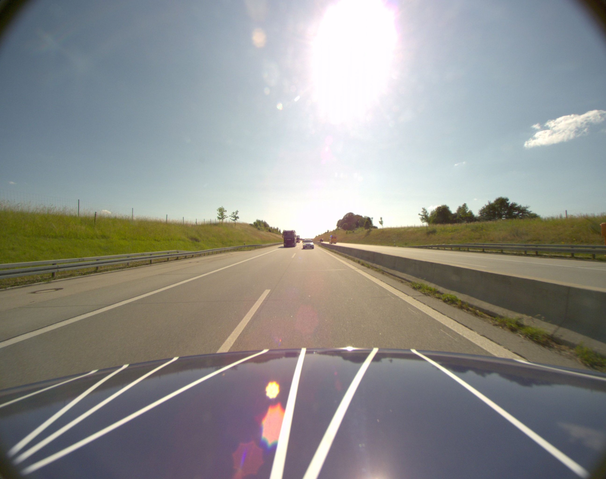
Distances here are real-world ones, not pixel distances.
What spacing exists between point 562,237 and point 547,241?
93cm

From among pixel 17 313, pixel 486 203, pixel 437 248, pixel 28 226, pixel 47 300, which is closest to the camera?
pixel 17 313

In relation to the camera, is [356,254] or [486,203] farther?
[486,203]

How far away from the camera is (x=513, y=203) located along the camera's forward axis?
67.5 m

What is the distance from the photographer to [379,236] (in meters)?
64.6

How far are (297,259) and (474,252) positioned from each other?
727 inches

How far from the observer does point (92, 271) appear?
39.3 feet

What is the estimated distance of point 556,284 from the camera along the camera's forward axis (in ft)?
24.3

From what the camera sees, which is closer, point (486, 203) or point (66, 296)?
point (66, 296)

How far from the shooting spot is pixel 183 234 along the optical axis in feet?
90.5

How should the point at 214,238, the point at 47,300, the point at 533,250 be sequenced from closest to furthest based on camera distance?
the point at 47,300
the point at 533,250
the point at 214,238

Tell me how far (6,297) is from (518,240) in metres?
34.8

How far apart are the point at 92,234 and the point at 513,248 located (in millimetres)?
32800

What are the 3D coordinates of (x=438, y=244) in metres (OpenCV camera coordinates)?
(20.54, 0.37, 32.58)

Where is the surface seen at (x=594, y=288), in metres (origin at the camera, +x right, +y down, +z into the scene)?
(9.32, 1.49, 6.83)

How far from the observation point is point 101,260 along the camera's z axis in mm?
11792

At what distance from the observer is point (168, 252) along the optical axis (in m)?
17.5

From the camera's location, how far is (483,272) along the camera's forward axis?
10248 mm

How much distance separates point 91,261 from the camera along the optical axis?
1123cm

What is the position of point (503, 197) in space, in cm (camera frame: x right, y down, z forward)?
(6499, -1462, 6943)

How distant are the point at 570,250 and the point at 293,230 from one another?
127 feet

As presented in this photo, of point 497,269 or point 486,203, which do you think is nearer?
point 497,269

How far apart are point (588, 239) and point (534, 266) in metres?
10.7
